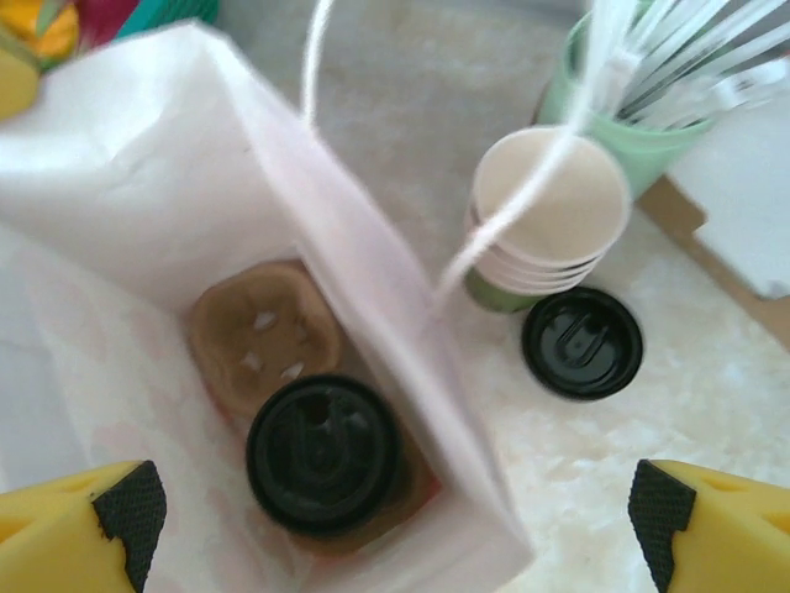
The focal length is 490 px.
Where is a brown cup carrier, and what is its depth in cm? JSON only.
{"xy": [264, 329], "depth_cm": 40.1}
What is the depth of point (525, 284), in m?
0.301
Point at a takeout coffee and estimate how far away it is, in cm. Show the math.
Position in the image: (324, 452)
Edges: (256, 499), (391, 412)
Apparent span = sqrt((391 - 256)^2 + (499 - 412)^2) = 161 px
Actual span ≈ 8.5 cm
Distance = focal length * actual span / apparent span = 490 * 8.5 / 161 = 25.9 cm
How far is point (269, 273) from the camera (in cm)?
36.8
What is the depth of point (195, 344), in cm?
34.9
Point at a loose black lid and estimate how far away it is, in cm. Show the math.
Position in the image: (580, 342)
Edges: (527, 364), (637, 326)
Apparent span = sqrt((637 - 527)^2 + (364 - 326)^2) = 116 px
Actual span ≈ 8.9 cm
Distance = focal length * actual span / apparent span = 490 * 8.9 / 116 = 37.6 cm
